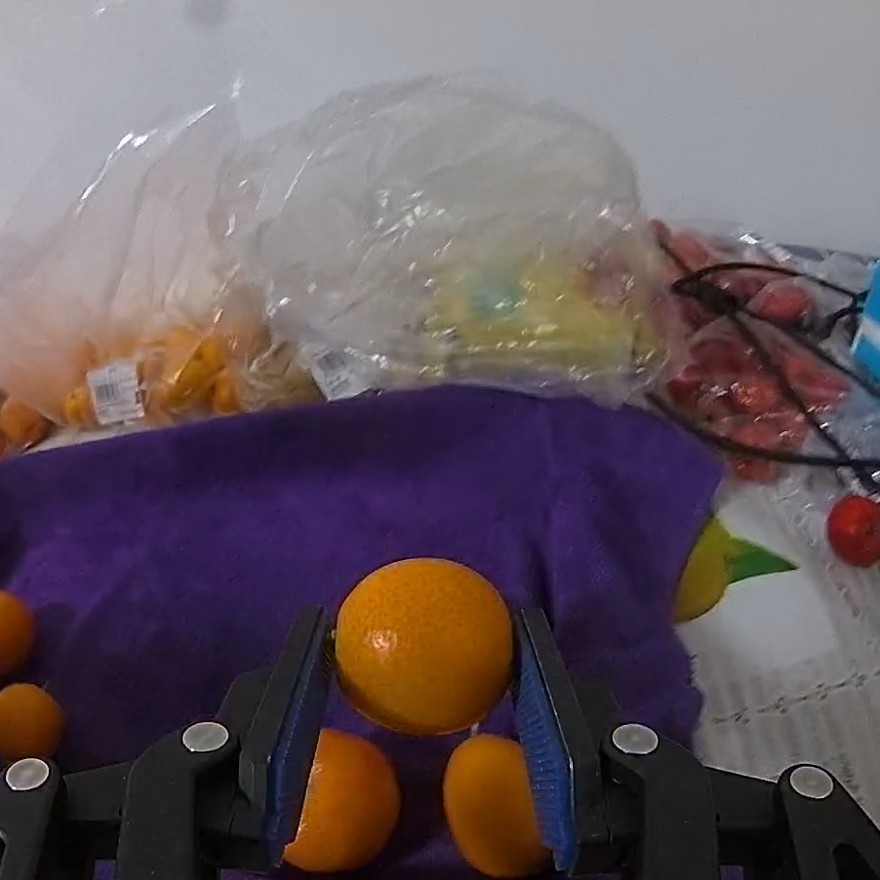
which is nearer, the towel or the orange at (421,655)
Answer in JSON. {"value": "orange"}
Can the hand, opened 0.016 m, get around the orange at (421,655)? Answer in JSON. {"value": false}
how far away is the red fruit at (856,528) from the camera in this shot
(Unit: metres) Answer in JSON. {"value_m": 0.178}
